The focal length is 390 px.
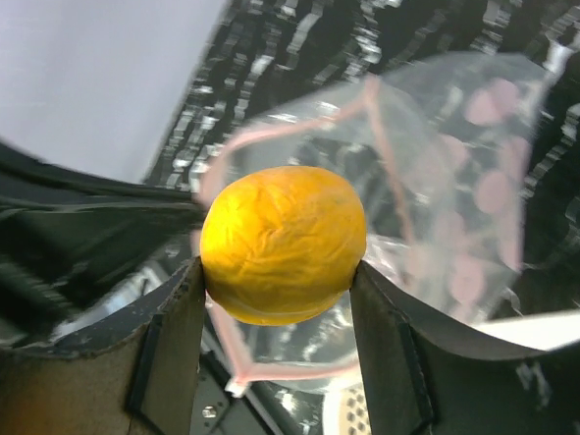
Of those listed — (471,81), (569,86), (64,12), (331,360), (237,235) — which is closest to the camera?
(237,235)

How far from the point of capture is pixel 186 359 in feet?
0.342

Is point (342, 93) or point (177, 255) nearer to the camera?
point (342, 93)

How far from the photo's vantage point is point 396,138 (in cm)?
37.1

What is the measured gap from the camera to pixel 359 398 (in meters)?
0.318

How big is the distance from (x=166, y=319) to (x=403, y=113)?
33.6cm

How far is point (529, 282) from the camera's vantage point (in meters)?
0.304

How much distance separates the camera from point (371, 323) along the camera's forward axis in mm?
112

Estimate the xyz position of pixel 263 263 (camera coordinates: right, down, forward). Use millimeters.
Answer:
(-9, 15, 125)

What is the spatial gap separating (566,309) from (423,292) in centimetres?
10.6

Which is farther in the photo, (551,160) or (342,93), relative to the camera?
(342,93)

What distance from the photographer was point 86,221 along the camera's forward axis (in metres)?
0.175

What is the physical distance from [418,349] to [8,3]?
1.819ft

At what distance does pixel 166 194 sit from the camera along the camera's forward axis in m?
0.196

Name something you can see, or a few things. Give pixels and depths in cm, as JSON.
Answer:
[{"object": "round orange fake fruit", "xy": [284, 243], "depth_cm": 12.6}]

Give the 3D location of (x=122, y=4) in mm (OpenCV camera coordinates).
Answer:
(-219, -278, 494)

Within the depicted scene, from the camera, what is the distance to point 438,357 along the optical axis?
0.064 m

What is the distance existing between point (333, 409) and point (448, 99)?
284mm
